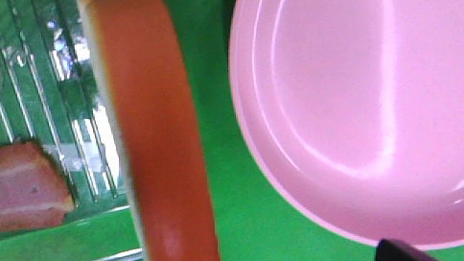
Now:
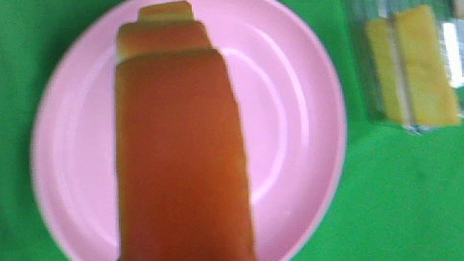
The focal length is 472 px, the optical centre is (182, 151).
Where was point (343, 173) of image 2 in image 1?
out of view
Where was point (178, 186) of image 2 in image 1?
moved
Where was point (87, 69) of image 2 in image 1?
out of view
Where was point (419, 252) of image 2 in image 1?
out of view
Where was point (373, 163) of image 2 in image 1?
out of view
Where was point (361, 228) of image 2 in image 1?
out of view
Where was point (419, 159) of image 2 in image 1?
out of view
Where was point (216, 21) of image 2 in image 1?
out of view
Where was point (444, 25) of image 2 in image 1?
out of view
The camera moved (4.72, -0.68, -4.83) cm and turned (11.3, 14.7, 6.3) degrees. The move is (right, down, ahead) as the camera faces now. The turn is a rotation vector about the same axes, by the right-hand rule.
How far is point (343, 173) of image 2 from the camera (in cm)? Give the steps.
Same point in image 1: out of view, so can't triangulate
Estimated depth ≈ 37.5 cm
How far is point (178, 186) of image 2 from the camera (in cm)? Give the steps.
Same point in image 1: it moved, so can't triangulate
Estimated depth ≈ 6.5 cm
